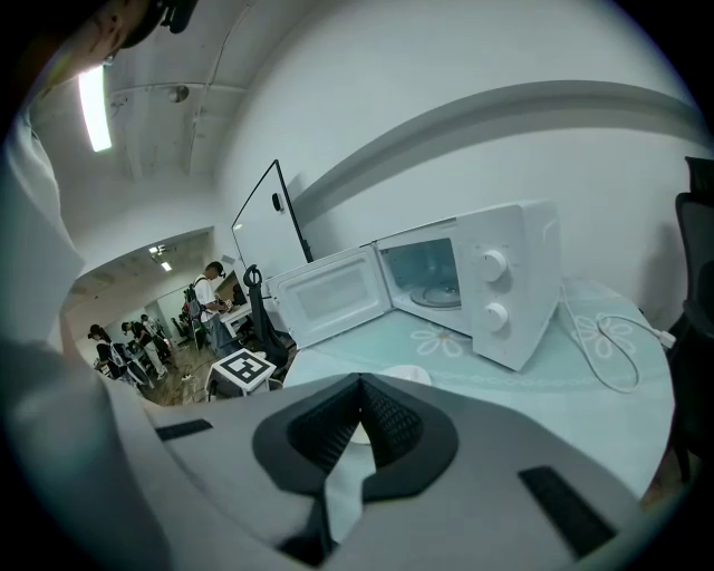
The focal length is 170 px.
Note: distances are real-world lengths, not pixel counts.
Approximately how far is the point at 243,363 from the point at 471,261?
1.157 ft

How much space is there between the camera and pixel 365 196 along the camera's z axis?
3.139ft

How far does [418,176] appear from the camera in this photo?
74.8 cm

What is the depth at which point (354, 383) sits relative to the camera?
0.093 meters

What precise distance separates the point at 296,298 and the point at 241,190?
1914 millimetres

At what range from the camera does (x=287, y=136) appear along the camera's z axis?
3.082 feet

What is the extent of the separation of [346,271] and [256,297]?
98.5 centimetres

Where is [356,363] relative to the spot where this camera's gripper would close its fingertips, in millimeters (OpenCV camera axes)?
(2, 133, 285)

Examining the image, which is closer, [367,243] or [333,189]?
[367,243]

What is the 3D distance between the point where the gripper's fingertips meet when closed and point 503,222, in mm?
224

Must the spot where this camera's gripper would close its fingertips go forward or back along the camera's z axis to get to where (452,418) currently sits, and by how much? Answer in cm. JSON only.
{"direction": "back", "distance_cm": 5.4}

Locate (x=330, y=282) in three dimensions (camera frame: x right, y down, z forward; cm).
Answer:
(-8.7, -1.4, 52.4)

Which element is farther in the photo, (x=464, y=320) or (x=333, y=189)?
(x=333, y=189)

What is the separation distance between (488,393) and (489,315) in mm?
126

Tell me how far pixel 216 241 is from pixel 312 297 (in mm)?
2774

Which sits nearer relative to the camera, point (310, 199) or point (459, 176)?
point (459, 176)

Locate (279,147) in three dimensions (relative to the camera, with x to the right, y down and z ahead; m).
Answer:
(-0.614, -1.084, 1.017)

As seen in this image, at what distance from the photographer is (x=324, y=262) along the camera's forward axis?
0.503m

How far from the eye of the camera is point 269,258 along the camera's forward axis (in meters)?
1.280

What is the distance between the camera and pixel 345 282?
0.537 m

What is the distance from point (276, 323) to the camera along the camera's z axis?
231.3 cm

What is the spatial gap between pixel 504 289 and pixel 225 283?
3911mm

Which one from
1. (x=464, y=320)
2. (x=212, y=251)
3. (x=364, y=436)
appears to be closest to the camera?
(x=364, y=436)

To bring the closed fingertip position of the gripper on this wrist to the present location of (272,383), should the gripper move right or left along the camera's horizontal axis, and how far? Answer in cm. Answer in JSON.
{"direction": "left", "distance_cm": 10.5}

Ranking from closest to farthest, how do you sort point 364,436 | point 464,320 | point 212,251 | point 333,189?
point 364,436
point 464,320
point 333,189
point 212,251

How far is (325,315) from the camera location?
537 mm

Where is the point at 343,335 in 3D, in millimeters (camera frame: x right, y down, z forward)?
(-52, 161, 550)
